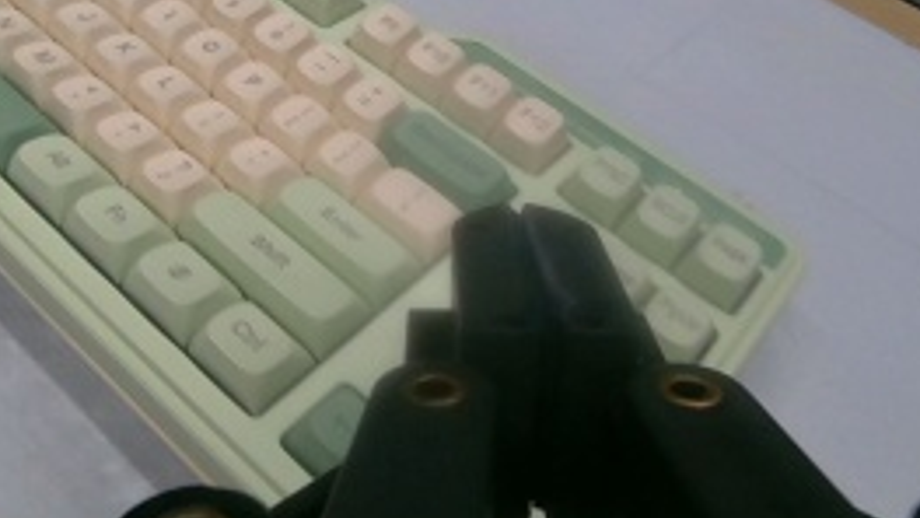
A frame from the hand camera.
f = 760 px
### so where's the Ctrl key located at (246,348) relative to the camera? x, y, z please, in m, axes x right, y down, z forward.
-0.045, 0.022, 0.164

